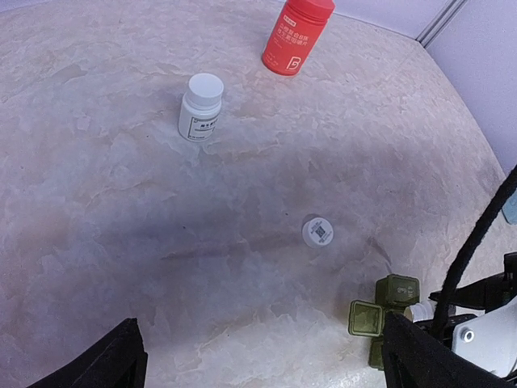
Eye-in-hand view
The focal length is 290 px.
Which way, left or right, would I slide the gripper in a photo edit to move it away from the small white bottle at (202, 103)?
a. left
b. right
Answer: b
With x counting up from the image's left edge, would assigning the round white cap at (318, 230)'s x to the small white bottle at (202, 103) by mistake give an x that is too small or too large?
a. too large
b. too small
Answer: a
